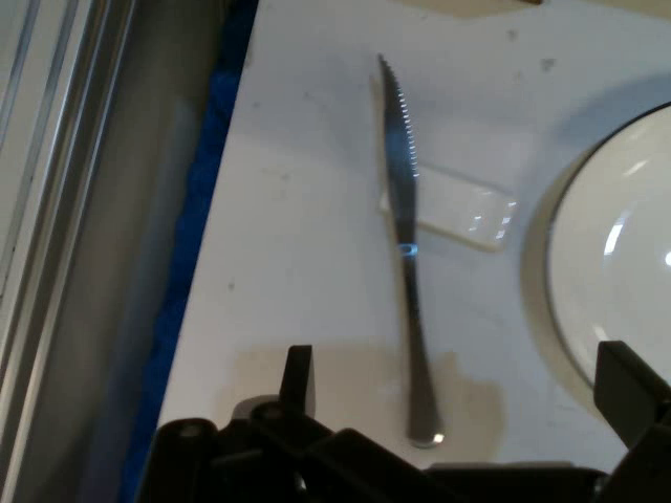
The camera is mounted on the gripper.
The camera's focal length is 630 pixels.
How far does the camera sit from point (380,374)? Roughly is fine.
371 millimeters

Using depth, how far is the knife seen at (407,240) from point (380,374)? Roughly is fine.
80 millimeters

With point (442,91) as zero, what's the depth of point (178,41)? Roughly is fine.
200 millimeters

What distance separates point (51,191) from the camera? Roughly is fine.
430 millimeters

Estimate depth: the knife seen at (407,240). Roughly is fine.
366 millimeters

What's the camera's distance to point (397,45)? Roughly is fine.
387 millimeters

